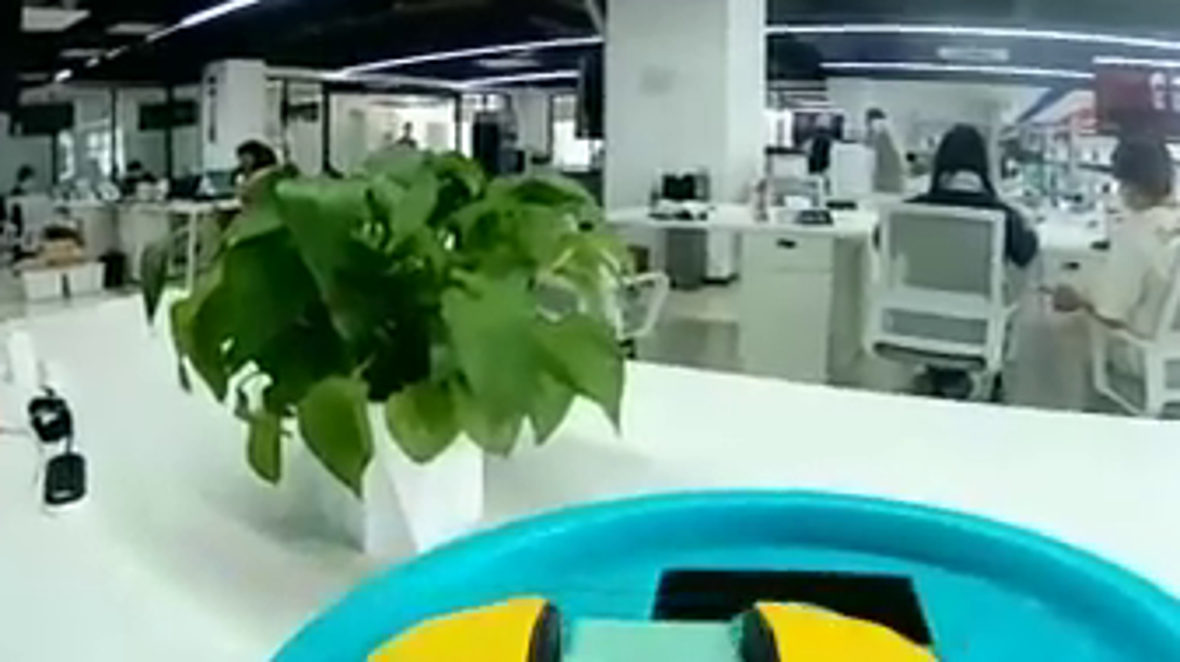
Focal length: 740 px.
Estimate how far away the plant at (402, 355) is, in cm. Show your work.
True size ≈ 17.8 cm
Edge pixels: (359, 176), (428, 459)
Size in the image = √((428 - 359)² + (459 - 176)²) = 291 px
Distance from the camera = focal length · true size / size in the image = 740 · 17.8 / 291 = 45.3 cm
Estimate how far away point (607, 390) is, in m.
0.486
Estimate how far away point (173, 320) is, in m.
0.476
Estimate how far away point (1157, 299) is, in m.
1.827
